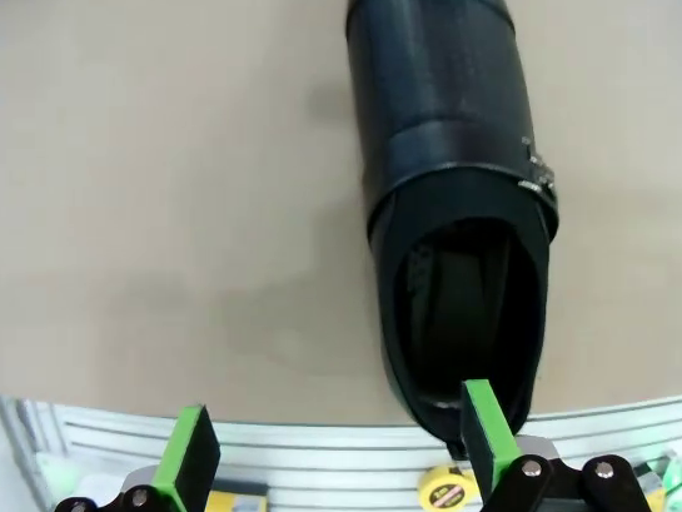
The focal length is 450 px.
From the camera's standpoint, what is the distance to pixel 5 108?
0.229 meters

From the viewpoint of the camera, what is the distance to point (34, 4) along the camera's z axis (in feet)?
0.696

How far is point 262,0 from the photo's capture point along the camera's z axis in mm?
216

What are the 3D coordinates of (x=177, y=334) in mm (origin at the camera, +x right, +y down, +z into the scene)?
(-100, 48, 262)

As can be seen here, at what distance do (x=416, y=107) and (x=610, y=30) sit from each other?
0.159 metres

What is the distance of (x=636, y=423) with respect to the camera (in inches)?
16.98

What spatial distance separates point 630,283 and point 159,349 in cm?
30.1

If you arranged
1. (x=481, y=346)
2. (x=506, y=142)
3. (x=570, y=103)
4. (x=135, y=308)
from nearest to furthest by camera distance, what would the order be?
(x=506, y=142)
(x=481, y=346)
(x=570, y=103)
(x=135, y=308)

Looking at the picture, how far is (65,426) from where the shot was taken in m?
0.452

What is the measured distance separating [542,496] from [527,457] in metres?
0.012

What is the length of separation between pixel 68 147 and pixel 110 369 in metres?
0.147

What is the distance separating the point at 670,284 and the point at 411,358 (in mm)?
207

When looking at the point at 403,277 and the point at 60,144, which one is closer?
the point at 403,277

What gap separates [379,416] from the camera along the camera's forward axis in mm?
273

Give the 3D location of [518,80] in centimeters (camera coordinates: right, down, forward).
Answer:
(7.9, -7.8, 18.2)

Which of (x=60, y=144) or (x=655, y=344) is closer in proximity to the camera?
(x=60, y=144)

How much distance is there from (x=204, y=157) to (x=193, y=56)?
0.057 meters

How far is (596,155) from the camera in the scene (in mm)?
231

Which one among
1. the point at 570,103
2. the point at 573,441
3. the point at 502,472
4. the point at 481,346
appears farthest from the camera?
the point at 573,441

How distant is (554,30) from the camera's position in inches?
8.46

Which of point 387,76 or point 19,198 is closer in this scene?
point 387,76

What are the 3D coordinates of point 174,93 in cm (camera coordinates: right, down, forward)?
(-9.1, -9.0, 22.9)

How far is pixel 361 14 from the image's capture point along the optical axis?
0.187 metres
